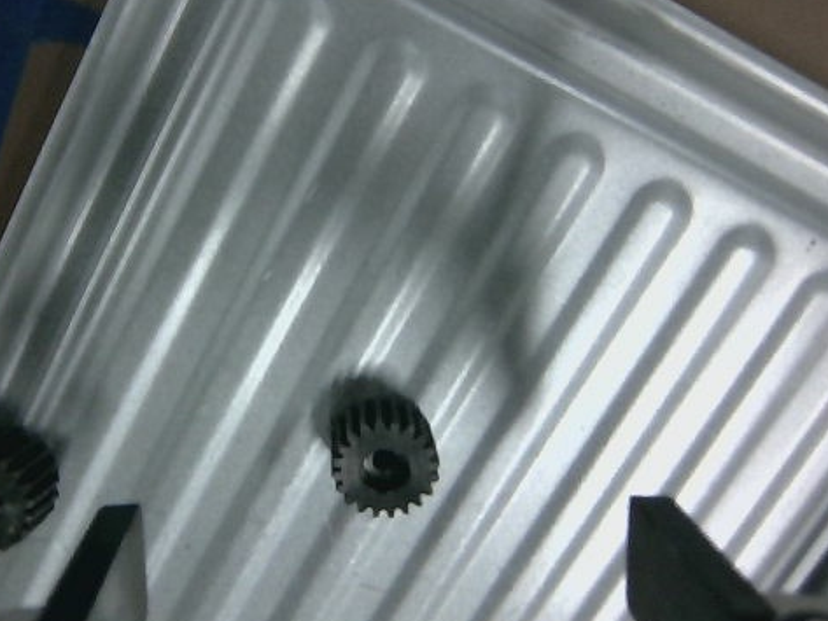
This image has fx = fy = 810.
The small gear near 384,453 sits 1.3 cm from the gripper's fingertips.
